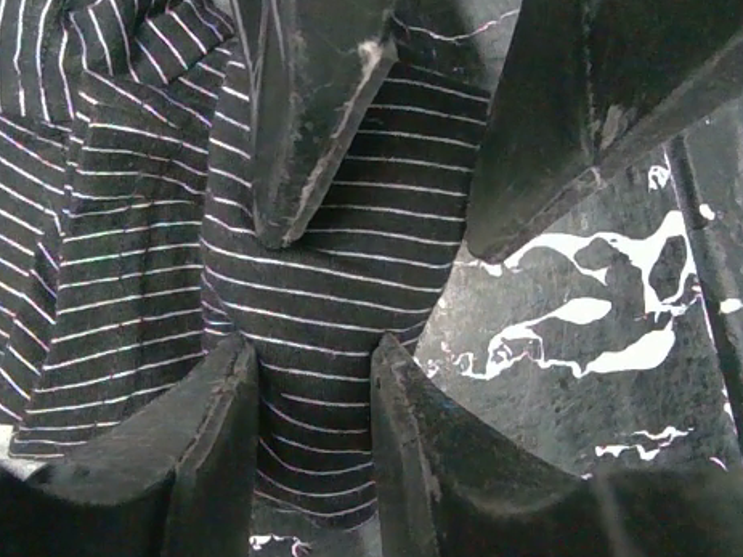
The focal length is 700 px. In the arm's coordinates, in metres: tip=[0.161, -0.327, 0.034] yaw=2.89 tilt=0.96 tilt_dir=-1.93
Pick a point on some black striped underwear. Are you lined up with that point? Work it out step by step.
Black striped underwear: pixel (130, 268)
Where the gripper would land if lowered straight down: (313, 345)
Error right in the image ≈ -0.039 m
Error up in the image ≈ 0.017 m
Image right, in the arm's axes = (cos(yaw), sin(yaw)) = (cos(2.89), sin(2.89)) = (-0.969, 0.249)
Image up, in the arm's axes = (-sin(yaw), cos(yaw)) = (-0.249, -0.969)
Move = error right · image right + error up · image up = -0.039 · (-0.969, 0.249) + 0.017 · (-0.249, -0.969) = (0.034, -0.026) m
New position = tip + move = (0.161, -0.327) + (0.034, -0.026) = (0.195, -0.353) m
Length of the move = √(0.034² + (-0.026)²) = 0.043 m
Lined up (within 0.02 m)? 0.043 ≥ 0.02, so no
